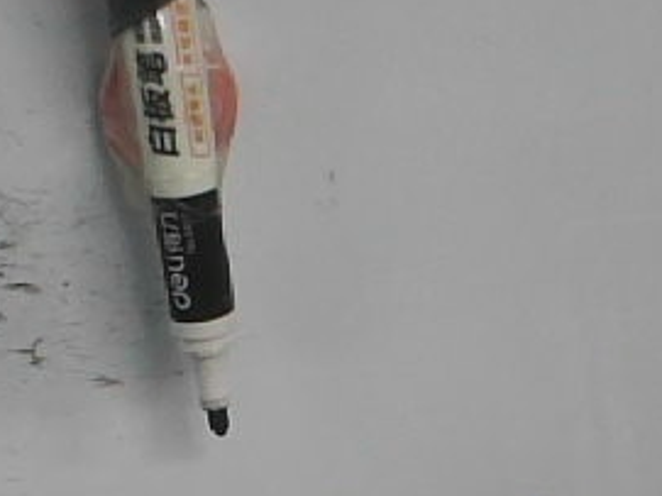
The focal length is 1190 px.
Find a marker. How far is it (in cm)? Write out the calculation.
Position in the image: (167, 96)
Endpoints: (110, 146), (227, 141)
Span in pixels = sqrt((227 - 110)^2 + (146 - 141)^2) = 117 px
True span ≈ 2.5 cm
Distance from the camera = focal length * true span / span in pixels = 1190 * 2.5 / 117 = 25.4 cm
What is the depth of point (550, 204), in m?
0.28
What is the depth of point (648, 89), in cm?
26.5
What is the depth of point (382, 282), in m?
0.28
